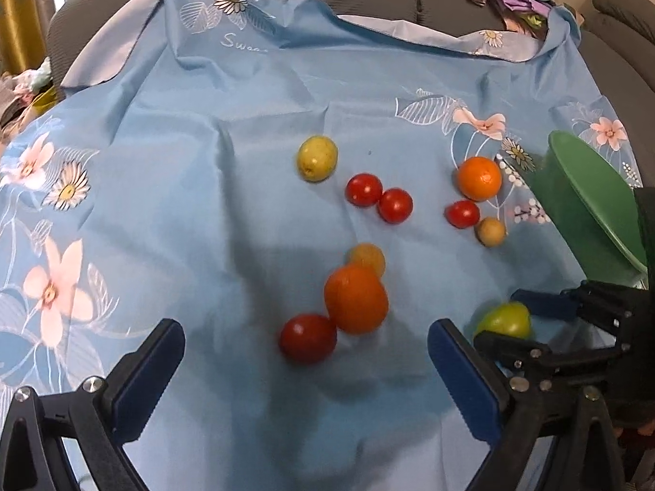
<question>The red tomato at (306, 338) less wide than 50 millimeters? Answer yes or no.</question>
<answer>yes</answer>
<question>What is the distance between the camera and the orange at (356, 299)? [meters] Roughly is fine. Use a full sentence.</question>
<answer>The range from the camera to the orange at (356, 299) is 0.15 meters.</answer>
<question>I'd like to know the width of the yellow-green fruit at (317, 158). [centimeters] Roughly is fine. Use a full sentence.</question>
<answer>The true width of the yellow-green fruit at (317, 158) is 4 centimeters.</answer>
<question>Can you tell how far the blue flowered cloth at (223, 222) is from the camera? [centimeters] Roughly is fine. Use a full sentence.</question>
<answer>Relative to the camera, the blue flowered cloth at (223, 222) sits at a depth of 18 centimeters.</answer>
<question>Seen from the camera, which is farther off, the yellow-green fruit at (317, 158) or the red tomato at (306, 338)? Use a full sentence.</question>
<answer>Between the red tomato at (306, 338) and the yellow-green fruit at (317, 158), the one that lies farther from the camera is the yellow-green fruit.</answer>
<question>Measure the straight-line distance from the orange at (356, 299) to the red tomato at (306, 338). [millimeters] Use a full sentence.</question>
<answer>The distance of the orange at (356, 299) from the red tomato at (306, 338) is about 34 millimeters.</answer>
